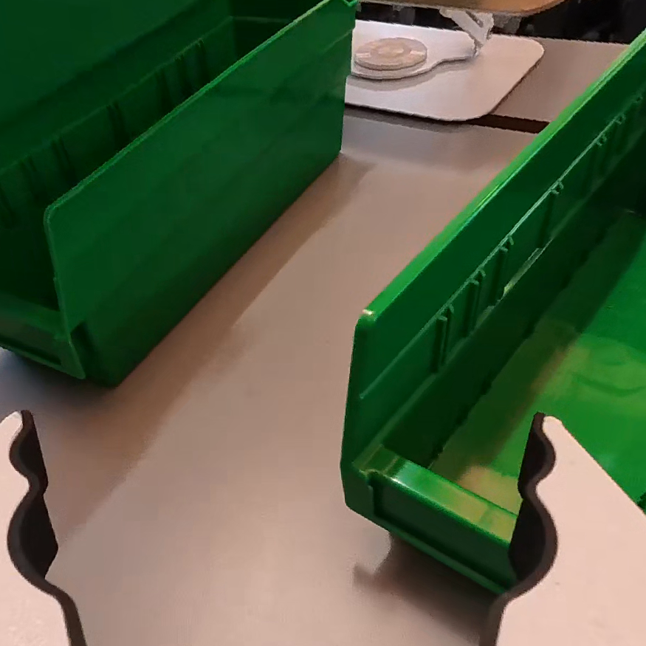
1. How far back from the lens is the spot at (x=46, y=618) in centimeters? Answer in JSON.
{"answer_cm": 6.8}
2. How far off is the spot at (x=46, y=618) from the spot at (x=309, y=642) in centimeters? Answer in JSON.
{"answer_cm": 15.3}
3. Is the spot at (x=303, y=102) nearer to the camera than the spot at (x=309, y=642), or the other way round? Answer in JSON.
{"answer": "spot at (x=309, y=642)"}
4. hey which is further back, the spot at (x=424, y=339) or the spot at (x=42, y=21)
Answer in JSON.
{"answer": "spot at (x=42, y=21)"}
5. distance from camera to the spot at (x=103, y=198) in centimeters? Answer in JSON.
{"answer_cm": 25.5}
6. Can you tell how far the spot at (x=233, y=277) is from the camera in centimeters? Answer in JSON.
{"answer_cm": 37.0}
